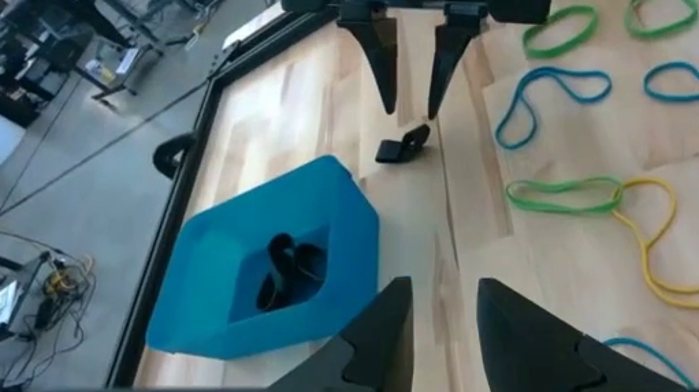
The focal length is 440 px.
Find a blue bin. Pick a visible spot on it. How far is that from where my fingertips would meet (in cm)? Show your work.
Where the fingertips would meet: at (447, 297), depth ≈ 11.0 cm
Blue bin: at (193, 309), depth ≈ 38.7 cm
Ahead = object depth - fingertip depth = 38.7 - 11.0 = 27.7 cm
Right of the fingertips ≈ -19.7 cm
Down from the fingertips ≈ 6.0 cm
Straight-line distance = √(ahead² + right² + down²) = √(27.7² + (-19.7)² + 6.0²) = 34.5 cm
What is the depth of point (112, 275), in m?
2.428
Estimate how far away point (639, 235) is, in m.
0.257
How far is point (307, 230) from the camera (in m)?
0.411
